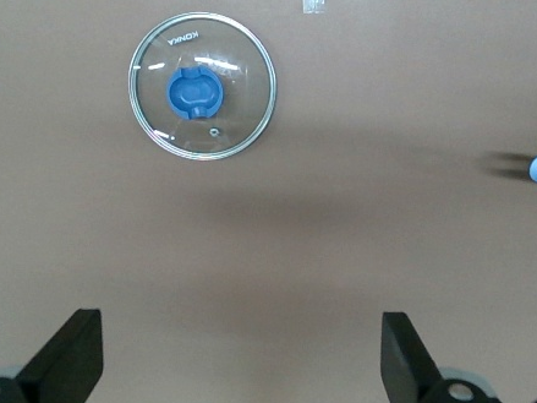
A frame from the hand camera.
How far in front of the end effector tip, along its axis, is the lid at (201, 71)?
About 34.8 cm, forward only.

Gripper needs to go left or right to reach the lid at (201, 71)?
That's left.

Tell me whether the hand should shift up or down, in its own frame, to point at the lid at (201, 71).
Move the gripper up.

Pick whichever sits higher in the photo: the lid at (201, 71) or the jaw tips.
The lid at (201, 71) is higher in the photo.

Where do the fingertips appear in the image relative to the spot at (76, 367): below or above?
The fingertips appear above the spot at (76, 367) in the image.

